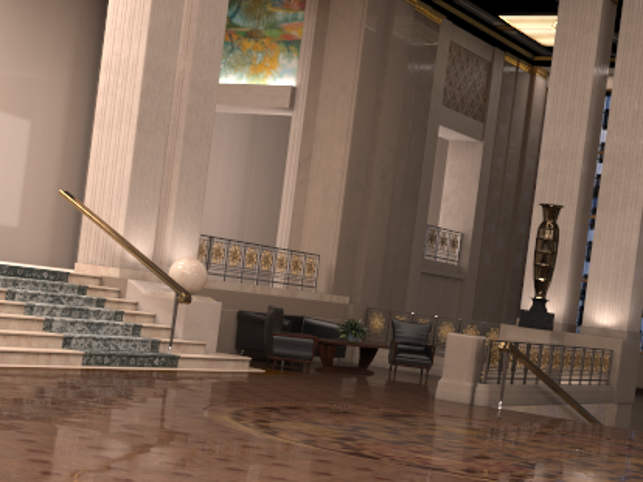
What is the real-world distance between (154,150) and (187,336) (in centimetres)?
262

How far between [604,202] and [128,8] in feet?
26.3

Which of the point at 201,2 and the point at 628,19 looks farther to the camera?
the point at 628,19

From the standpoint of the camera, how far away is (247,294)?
66.2ft

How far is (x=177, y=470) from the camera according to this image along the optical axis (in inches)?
299

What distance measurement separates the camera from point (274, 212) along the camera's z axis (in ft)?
104

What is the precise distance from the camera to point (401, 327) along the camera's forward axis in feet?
70.2

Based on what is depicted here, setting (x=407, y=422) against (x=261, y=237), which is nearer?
(x=407, y=422)

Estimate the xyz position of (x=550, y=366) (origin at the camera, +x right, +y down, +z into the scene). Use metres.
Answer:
(3.04, 1.67, 18.28)

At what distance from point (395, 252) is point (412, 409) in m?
10.2

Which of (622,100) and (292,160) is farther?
(292,160)

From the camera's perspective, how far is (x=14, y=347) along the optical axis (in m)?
13.9

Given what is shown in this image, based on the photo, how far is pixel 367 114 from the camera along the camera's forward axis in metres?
23.1

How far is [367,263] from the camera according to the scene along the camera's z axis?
23.2 meters

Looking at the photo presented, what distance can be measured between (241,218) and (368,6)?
870 cm

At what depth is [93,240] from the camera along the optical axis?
17.8 metres

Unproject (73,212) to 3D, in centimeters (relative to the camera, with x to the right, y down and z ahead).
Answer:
(-462, -53, 2536)

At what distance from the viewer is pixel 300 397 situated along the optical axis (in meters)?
14.0

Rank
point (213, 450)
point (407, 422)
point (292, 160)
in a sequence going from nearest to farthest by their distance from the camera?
point (213, 450) → point (407, 422) → point (292, 160)

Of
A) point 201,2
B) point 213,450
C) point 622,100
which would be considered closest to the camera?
point 213,450

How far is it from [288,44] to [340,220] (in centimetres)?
366

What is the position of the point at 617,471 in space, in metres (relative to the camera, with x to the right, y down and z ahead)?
(2.30, 1.80, 10.66)

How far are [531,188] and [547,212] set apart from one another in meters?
9.43
